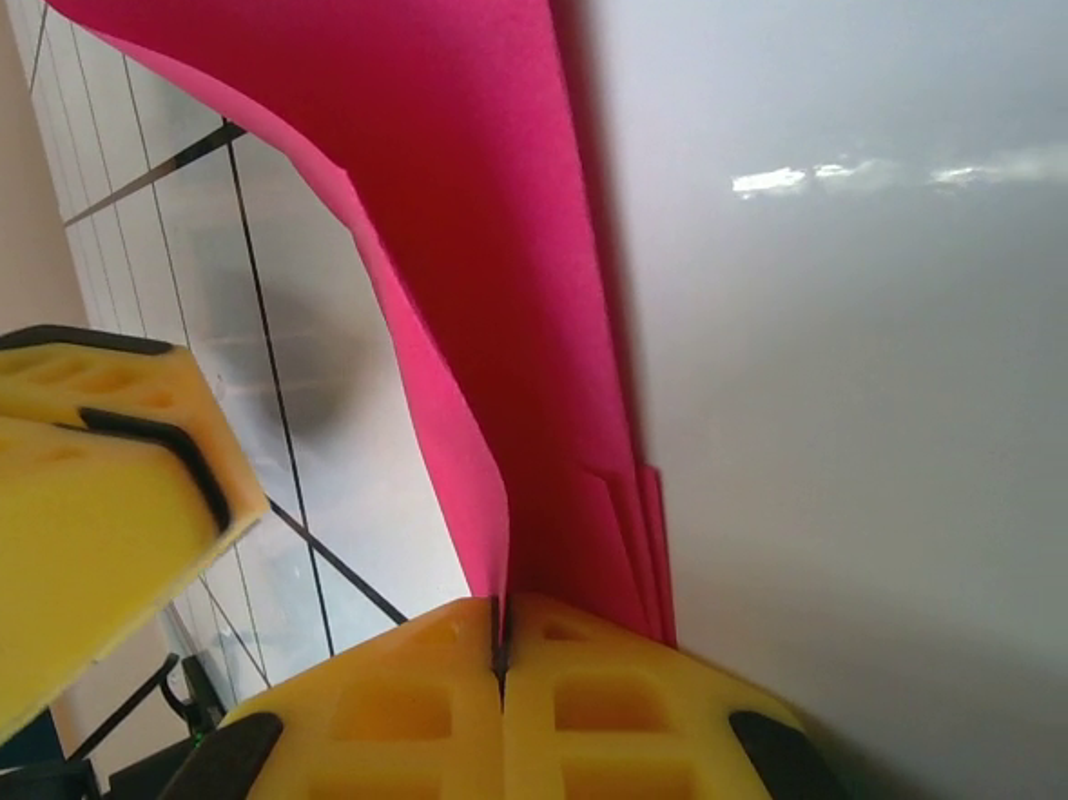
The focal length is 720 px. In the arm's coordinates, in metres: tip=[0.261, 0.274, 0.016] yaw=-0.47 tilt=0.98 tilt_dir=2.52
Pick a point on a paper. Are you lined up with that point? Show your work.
Paper: at (452, 165)
Spot straight below the gripper: (544, 616)
Offset right in the image ≈ -0.005 m
Offset up in the image ≈ 0.059 m
Image right, in the arm's axes = (cos(yaw), sin(yaw)) = (cos(-0.47), sin(-0.47)) = (0.892, -0.453)
Image up, in the arm's axes = (-sin(yaw), cos(yaw)) = (0.453, 0.892)
Move = offset right × image right + offset up × image up = -0.005 × (0.892, -0.453) + 0.059 × (0.453, 0.892) = (0.022, 0.055) m
Target = tip + move = (0.261, 0.274) + (0.022, 0.055) = (0.283, 0.329) m
Length of the move = √(0.022² + 0.055²) = 0.059 m
Lined up (within 0.02 m)? 0.059 ≥ 0.02, so no
